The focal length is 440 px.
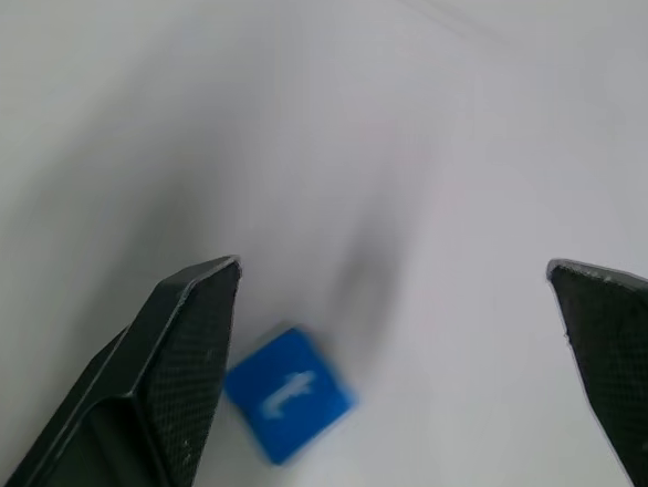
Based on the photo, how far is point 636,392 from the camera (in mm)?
72

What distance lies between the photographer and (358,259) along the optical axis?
7.35 inches

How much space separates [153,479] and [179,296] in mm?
27

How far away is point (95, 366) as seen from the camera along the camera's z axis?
0.060 meters

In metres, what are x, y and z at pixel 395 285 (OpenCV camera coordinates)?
(0.030, 0.018, 0.187)

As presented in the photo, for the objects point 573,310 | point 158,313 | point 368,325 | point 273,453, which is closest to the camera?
point 158,313

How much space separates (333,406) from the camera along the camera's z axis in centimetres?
14.3

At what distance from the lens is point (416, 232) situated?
0.650 feet

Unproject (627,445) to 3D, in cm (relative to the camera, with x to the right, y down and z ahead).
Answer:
(5.2, 3.5, 7.5)

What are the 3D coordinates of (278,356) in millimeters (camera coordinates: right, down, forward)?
(-15, 37, 144)

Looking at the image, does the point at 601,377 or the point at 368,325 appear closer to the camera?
the point at 601,377

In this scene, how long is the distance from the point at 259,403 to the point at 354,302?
5.9 cm

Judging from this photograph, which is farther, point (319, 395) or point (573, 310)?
point (319, 395)

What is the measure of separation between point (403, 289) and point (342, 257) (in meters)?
0.030

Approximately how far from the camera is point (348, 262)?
0.606 ft

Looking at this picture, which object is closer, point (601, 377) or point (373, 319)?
point (601, 377)

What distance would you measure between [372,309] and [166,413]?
123mm

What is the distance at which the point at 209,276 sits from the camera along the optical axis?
0.081 metres

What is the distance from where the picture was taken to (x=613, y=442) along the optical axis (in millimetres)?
80

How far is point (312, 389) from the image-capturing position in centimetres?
14.3

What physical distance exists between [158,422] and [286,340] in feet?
0.283

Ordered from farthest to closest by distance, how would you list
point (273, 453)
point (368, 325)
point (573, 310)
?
1. point (368, 325)
2. point (273, 453)
3. point (573, 310)
